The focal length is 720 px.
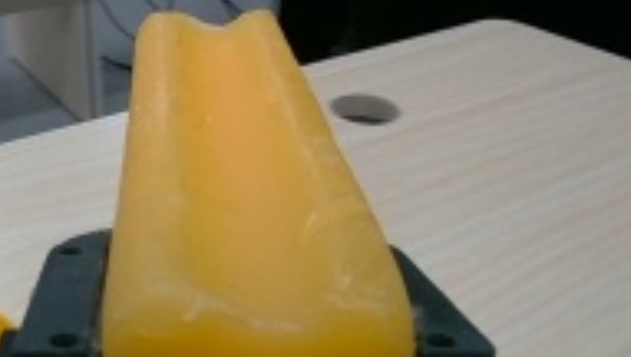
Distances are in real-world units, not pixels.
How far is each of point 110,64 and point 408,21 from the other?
3.065ft

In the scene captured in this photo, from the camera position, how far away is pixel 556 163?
51.1 cm

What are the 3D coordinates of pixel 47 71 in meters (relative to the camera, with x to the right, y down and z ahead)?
(-0.756, -0.310, 1.962)

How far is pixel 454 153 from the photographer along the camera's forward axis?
50.6cm

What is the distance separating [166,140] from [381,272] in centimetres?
3.6

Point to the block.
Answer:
[246, 322]

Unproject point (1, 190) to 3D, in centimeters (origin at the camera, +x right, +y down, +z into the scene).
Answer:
(-18.8, 0.6, 40.6)

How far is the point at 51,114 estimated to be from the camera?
2011mm

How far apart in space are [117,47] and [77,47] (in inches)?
13.89

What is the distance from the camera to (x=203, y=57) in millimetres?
148

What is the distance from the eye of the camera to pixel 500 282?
390mm

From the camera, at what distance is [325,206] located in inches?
3.51

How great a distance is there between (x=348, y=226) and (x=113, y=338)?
0.101 ft

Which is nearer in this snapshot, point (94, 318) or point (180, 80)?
point (94, 318)

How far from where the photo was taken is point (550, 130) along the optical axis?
21.93 inches

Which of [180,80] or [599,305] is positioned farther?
[599,305]

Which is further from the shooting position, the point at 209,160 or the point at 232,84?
the point at 232,84

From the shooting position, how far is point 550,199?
1.543 ft
